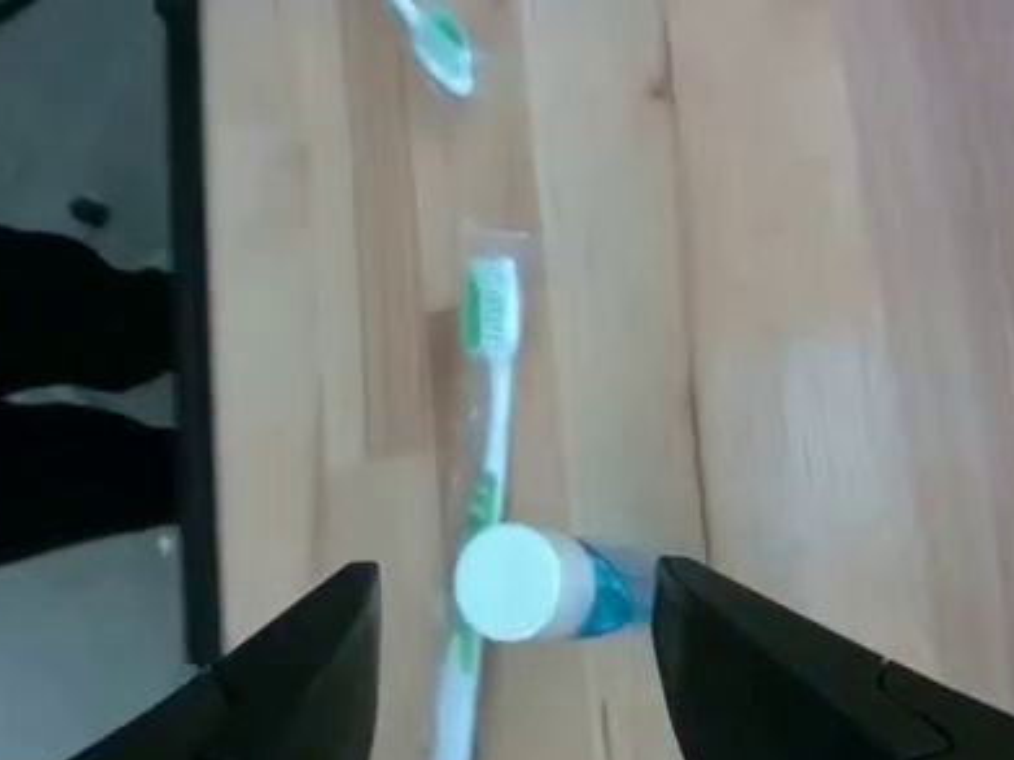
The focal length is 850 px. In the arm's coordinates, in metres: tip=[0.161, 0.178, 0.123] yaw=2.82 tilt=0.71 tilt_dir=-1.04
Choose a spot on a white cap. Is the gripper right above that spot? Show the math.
White cap: at (512, 584)
Where the gripper would land: (771, 572)
Error right in the image ≈ -0.028 m
Error up in the image ≈ 0.000 m
Image right, in the arm's axes = (cos(yaw), sin(yaw)) = (cos(2.82), sin(2.82)) = (-0.949, 0.316)
Image up, in the arm's axes = (-sin(yaw), cos(yaw)) = (-0.316, -0.949)
Move = error right · image right + error up · image up = -0.028 · (-0.949, 0.316) + 0.000 · (-0.316, -0.949) = (0.027, -0.009) m
Target = tip + move = (0.161, 0.178) + (0.027, -0.009) = (0.188, 0.169) m
Length of the move = √(0.027² + (-0.009)²) = 0.028 m
Lined up (within 0.02 m)? 0.028 ≥ 0.02, so no
